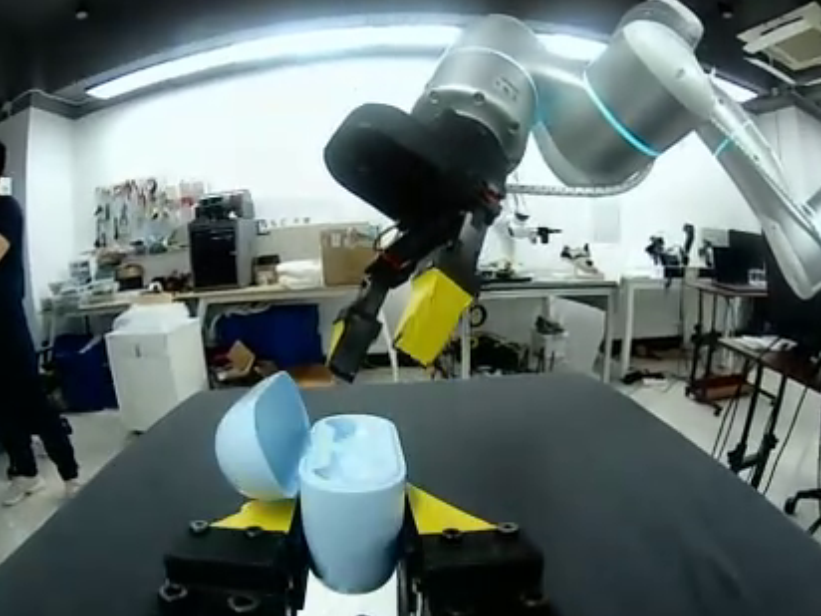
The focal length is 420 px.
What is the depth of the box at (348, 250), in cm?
243.8
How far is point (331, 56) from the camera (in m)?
2.767
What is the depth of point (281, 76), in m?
2.818
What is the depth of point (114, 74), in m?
2.459
